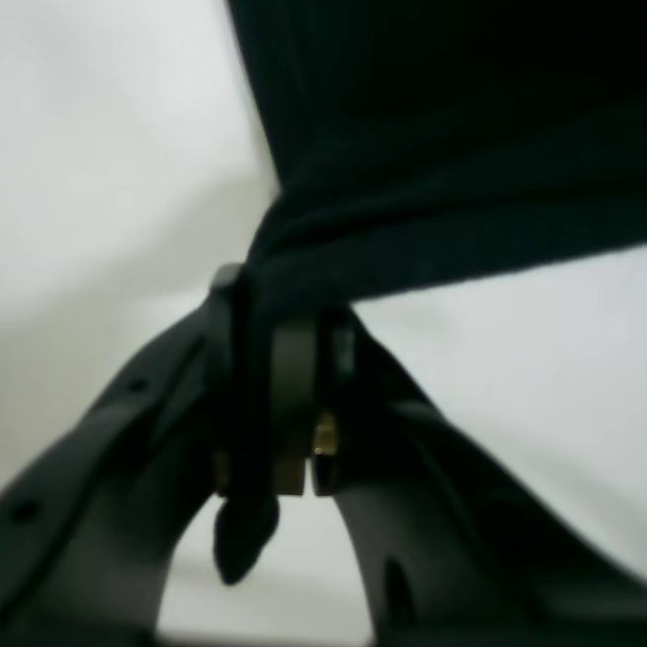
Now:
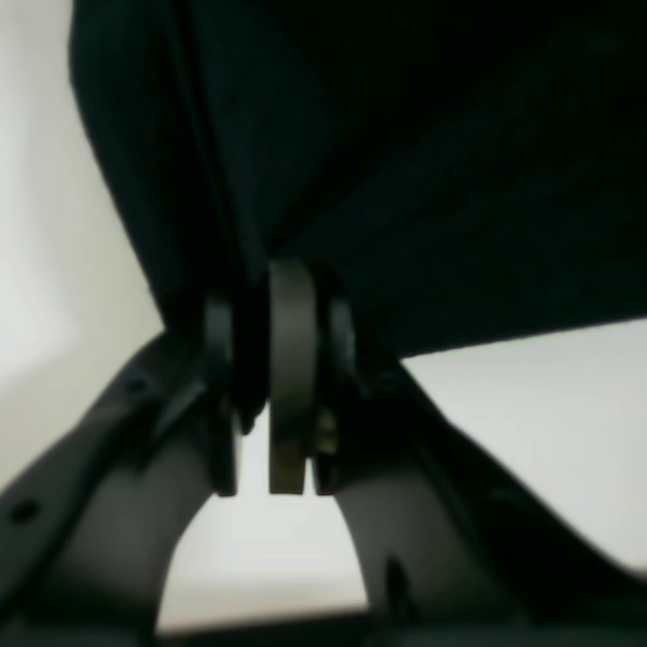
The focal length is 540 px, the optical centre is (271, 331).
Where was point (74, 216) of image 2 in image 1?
hidden
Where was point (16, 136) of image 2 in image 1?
[136, 327]
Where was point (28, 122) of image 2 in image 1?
[144, 321]
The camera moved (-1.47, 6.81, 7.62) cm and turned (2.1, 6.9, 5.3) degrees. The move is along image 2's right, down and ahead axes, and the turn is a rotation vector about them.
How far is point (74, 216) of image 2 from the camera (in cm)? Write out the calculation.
In image 1: hidden, so can't triangulate
Depth by eye ~ 15.1 cm
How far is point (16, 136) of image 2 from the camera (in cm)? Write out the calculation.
In image 1: (136, 327)
Lens distortion: small
With the camera's turn undone = (136, 327) rotated by (-2.1, -6.9, -5.3) degrees = (65, 363)
Disparity in y = 363 - 136 = 227 px
Pixels from centre = 363 - 331 = 32 px
Depth = (focal length * move down - pixels from centre * move ahead) / disparity = (540 * 6.81 - 32 * 7.62) / 227 = (3677.4 - 243.84) / 227 = 3433.56 / 227 = 15.1 cm
